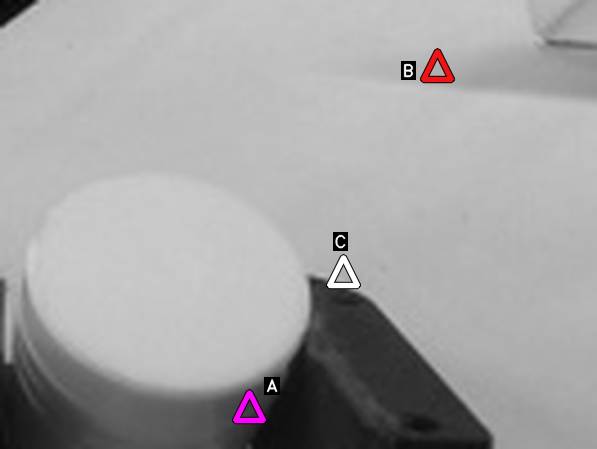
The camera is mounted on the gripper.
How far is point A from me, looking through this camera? 86 mm
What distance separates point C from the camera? 274 mm
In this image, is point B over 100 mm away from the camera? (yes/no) yes
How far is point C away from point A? 189 mm
